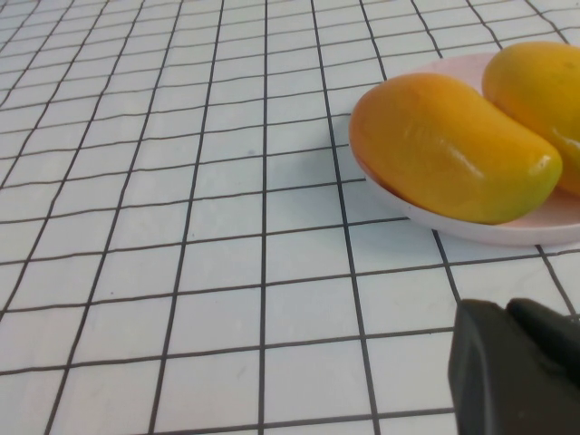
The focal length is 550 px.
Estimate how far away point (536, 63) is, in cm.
30.6
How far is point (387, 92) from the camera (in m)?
0.31
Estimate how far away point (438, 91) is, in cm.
29.4
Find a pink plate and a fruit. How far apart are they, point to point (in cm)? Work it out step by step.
Pink plate: at (553, 224), depth ≈ 29.6 cm
Fruit: at (436, 144), depth ≈ 28.0 cm
Offset across the image ≈ 7.8 cm
Depth offset = 29.6 - 28.0 = 1.6 cm
Total distance = √(offset across the image² + depth offset²) = √(7.8² + 1.6²) = 8.0 cm
